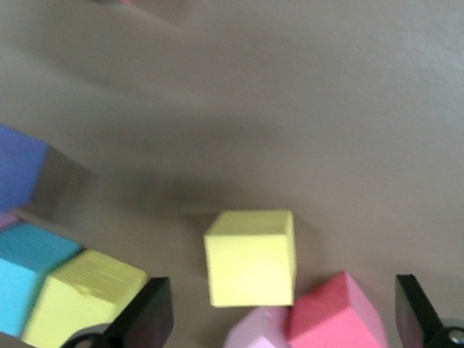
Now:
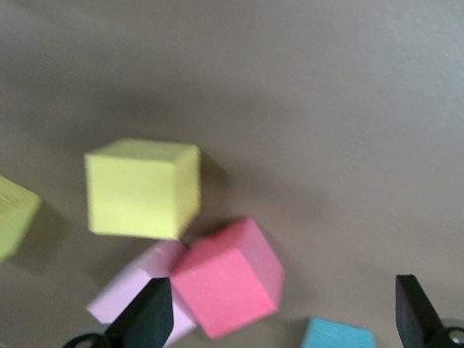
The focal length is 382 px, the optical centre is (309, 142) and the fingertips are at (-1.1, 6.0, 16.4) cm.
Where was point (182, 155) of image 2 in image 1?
[287, 225]
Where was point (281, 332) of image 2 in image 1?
out of view
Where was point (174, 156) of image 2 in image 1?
[283, 228]
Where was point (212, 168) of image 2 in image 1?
[304, 228]
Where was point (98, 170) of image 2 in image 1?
[216, 249]
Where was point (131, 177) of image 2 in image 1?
[248, 252]
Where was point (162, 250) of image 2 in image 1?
[271, 313]
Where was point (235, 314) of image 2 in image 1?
out of view
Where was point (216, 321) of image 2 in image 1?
out of view
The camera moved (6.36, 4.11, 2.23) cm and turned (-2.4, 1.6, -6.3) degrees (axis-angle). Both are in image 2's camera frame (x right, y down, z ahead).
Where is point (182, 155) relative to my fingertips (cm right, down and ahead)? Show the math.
Match in image 1: (287, 225)
Lens distortion: small
Corrected for the turn = (287, 225) rotated by (2.4, -1.6, 6.3) degrees = (268, 205)
Parallax in x = 268 - 182 = 86 px
Pixels from centre = 268 - 309 = -41 px
Depth = (focal length * move right - pixels from centre * move ahead) / parallax = (382 * 6.36 - (-41) * 2.23) / 86 = (2429.52 - (-91.43)) / 86 = 2520.95 / 86 = 29.3 cm
Right of the camera = (x - centre x) * depth / focal length = (182 - 309) * 29.3 / 382 = -9.7 cm
Down from the camera = (y - centre y) * depth / focal length = (155 - 142) * 29.3 / 382 = 1.0 cm
From the fingertips = (right, down, depth) - fingertips = (-9.7, 1.0, 29.3) - (-1.1, 6.0, 16.4) = (-8.6, -5.0, 12.9) cm
Between the fingers? no
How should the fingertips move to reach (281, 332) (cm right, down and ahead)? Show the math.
Match in image 1: out of view, so can't triangulate
Depth by eye: about 36.0 cm
Right of the camera: about -2.7 cm
Down from the camera: about 18.1 cm
From the fingertips = (right, down, depth) - fingertips = (-2.7, 18.1, 36.0) - (-1.1, 6.0, 16.4) = (-1.6, 12.1, 19.6) cm
Between the fingers? no
